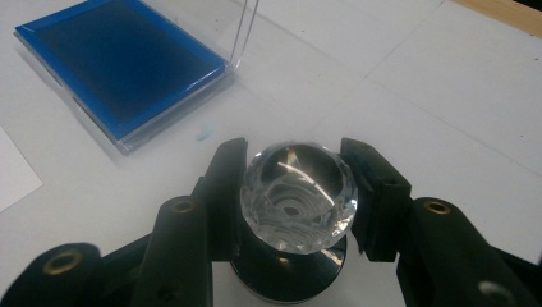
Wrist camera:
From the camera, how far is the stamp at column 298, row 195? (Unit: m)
0.085 m, roughly.
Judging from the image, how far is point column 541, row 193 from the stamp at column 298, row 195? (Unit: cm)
approx 17.0 cm
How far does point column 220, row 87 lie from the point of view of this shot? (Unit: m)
Roughly 0.193 m from the viewpoint.
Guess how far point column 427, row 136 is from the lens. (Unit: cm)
It's roughly 18.1 cm from the lens.
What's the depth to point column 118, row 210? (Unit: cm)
14.5 cm.
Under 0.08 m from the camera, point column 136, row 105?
No.
